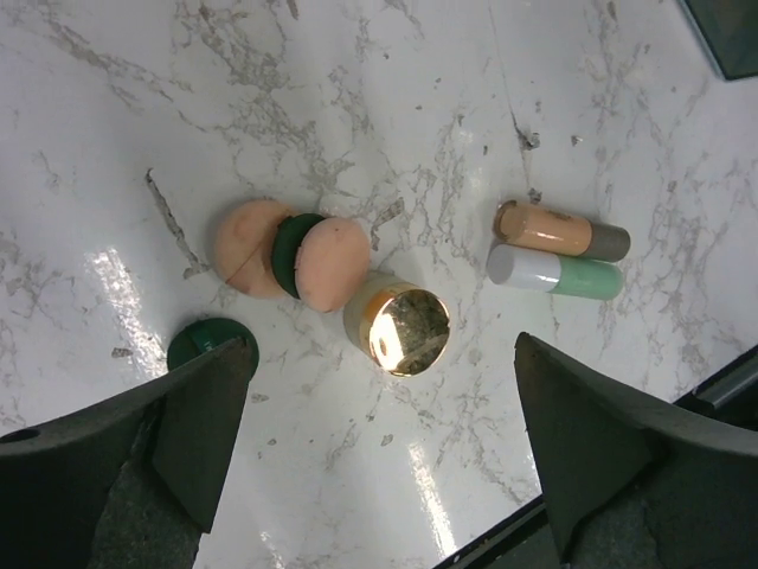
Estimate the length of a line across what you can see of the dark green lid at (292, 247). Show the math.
Real span ≈ 4.4 cm
Edge pixels: (280, 286), (304, 214)
Span in the image = sqrt((304 - 280)^2 + (286 - 214)^2) = 76 px
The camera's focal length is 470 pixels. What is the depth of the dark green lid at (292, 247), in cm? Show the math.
Depth = focal length * real span / span in the image = 470 * 4.4 / 76 = 27.2 cm
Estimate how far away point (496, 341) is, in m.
0.37
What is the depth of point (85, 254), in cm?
24.5
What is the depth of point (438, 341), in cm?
29.3
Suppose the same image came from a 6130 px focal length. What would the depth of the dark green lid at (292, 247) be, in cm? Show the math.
Depth = focal length * real span / span in the image = 6130 * 4.4 / 76 = 354.9 cm
